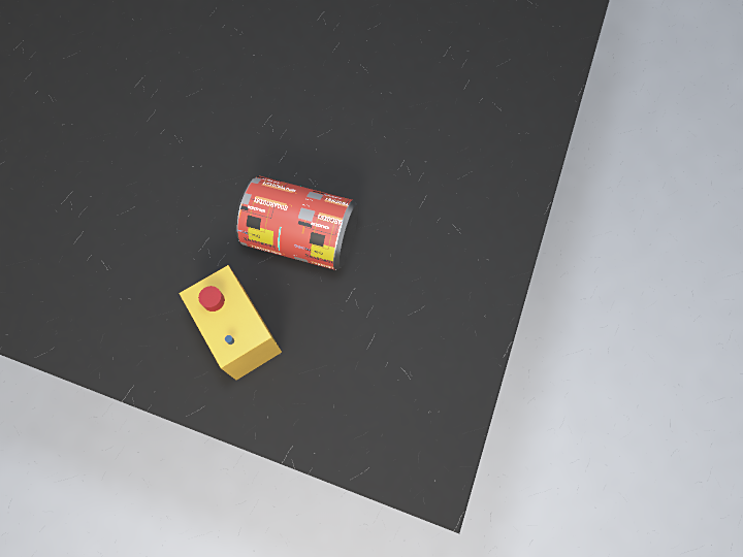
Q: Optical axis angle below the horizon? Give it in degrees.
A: 70 deg.
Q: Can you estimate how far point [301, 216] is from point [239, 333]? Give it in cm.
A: 12.6 cm.
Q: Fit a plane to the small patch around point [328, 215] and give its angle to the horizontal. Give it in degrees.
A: 1 deg.
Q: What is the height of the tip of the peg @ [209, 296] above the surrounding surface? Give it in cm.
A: 1.3 cm.
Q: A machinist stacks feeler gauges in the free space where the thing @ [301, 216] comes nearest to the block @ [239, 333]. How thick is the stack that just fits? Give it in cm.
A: 3.4 cm.
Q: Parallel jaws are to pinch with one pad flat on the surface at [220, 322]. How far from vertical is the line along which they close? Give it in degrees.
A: 0 deg.
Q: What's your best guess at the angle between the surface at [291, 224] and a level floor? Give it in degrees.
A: 28 deg.
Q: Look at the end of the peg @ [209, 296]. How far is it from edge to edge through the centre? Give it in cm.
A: 2.1 cm.
